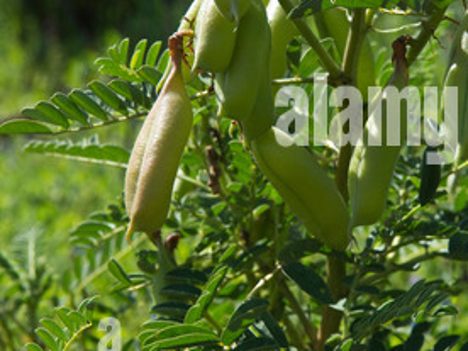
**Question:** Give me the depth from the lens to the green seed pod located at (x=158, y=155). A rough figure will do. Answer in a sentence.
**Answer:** Seen from the camera, the green seed pod located at (x=158, y=155) lies at a depth of 0.44 meters.

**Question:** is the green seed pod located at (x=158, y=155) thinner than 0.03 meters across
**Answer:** yes

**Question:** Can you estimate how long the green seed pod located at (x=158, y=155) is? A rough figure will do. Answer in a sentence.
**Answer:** The span of the green seed pod located at (x=158, y=155) along its longest direction is 0.06 meters.

